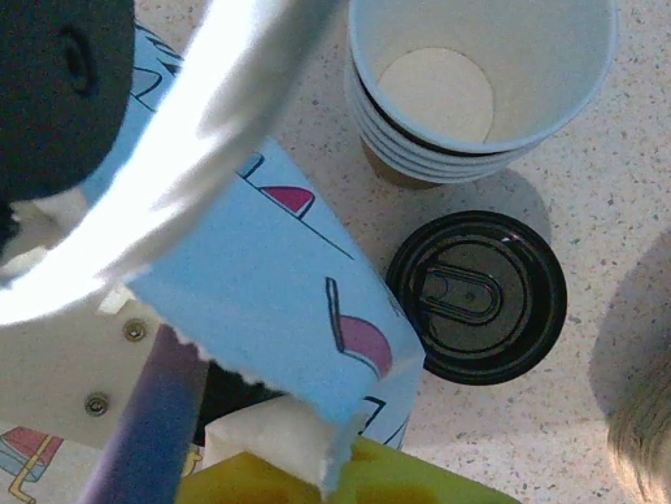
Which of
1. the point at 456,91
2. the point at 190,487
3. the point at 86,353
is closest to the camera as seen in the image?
the point at 190,487

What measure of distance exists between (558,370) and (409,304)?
4.21 inches

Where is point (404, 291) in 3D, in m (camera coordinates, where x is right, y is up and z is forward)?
(0.036, -0.021, 0.268)

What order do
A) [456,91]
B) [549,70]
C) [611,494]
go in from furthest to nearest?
[611,494]
[456,91]
[549,70]

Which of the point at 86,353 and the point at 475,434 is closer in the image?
the point at 86,353

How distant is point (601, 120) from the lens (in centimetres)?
31.5

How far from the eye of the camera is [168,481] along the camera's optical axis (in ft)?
0.194

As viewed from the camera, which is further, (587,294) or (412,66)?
(587,294)

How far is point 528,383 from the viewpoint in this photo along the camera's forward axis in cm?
30.2

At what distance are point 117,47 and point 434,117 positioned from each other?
21.0cm

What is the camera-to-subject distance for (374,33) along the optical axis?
20.7 cm

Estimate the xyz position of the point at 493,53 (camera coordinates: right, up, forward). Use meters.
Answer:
(0.072, 0.091, 0.237)

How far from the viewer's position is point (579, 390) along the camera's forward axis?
303 mm

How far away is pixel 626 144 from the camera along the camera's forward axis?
314 millimetres

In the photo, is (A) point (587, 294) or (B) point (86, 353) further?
(A) point (587, 294)

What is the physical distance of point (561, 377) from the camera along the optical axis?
0.303 meters

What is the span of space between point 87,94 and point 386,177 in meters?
0.251

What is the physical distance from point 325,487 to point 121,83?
58 millimetres

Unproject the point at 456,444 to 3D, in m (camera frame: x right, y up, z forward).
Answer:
(0.071, -0.114, 0.299)

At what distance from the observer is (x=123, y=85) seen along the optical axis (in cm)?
6.5

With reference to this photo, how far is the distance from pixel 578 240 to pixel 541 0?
160 mm

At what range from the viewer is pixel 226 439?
80mm

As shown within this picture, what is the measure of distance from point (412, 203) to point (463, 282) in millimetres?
60
